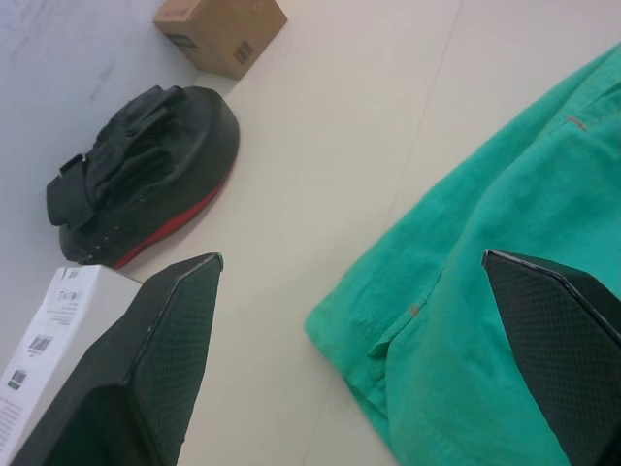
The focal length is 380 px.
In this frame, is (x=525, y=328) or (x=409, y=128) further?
(x=409, y=128)

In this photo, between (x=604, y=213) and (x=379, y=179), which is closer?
(x=604, y=213)

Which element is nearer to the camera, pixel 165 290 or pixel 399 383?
pixel 165 290

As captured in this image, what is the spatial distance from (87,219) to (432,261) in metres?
0.34

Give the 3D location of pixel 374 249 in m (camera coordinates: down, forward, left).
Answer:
(0.010, 0.226, -0.037)

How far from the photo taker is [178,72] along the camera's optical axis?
0.56 meters

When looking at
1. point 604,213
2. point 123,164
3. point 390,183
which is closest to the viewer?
point 604,213

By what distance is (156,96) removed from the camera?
0.42 metres

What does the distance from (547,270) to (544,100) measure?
18.1cm

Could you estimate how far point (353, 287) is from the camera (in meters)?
0.22

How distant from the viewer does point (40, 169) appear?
1.477 ft

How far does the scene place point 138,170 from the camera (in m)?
0.38

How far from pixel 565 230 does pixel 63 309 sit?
0.39 meters

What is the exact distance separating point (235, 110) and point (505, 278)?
43.5cm

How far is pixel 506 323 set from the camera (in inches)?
3.67

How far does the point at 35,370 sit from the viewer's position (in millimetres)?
323

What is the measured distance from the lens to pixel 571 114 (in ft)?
0.62

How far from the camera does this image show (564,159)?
17.6cm

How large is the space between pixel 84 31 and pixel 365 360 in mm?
519

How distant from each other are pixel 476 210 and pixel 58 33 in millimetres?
522

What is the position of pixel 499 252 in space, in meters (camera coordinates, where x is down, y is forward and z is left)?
(0.005, 0.098, -0.048)

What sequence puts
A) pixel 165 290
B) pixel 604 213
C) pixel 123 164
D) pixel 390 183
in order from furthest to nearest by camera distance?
pixel 123 164 → pixel 390 183 → pixel 604 213 → pixel 165 290

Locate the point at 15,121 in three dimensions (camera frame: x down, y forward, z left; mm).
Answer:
(-126, 432, 336)
